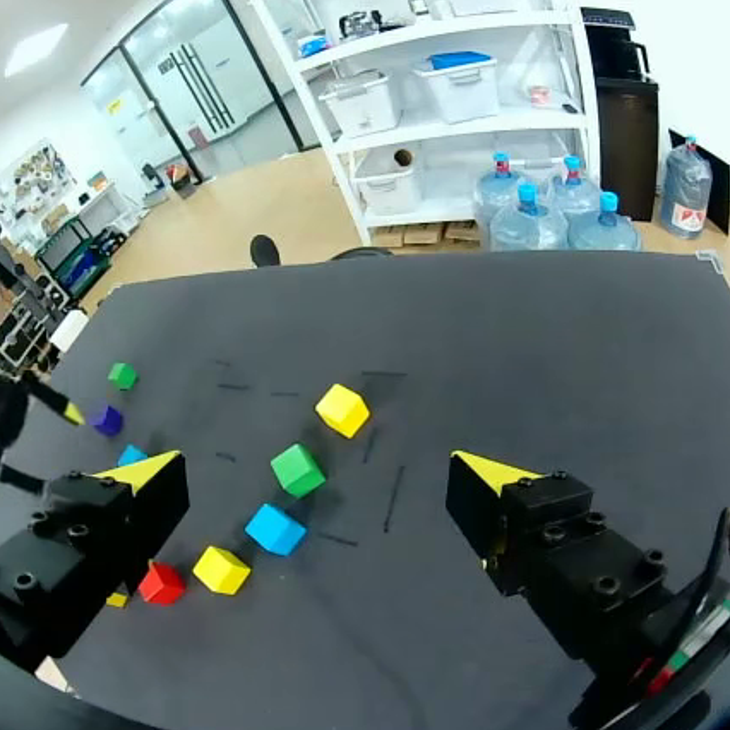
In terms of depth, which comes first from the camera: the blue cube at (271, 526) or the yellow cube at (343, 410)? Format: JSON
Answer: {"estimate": "blue cube"}
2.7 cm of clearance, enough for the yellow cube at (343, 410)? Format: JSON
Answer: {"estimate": false}
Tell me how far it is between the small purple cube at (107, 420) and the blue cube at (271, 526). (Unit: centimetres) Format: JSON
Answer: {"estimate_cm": 31.5}
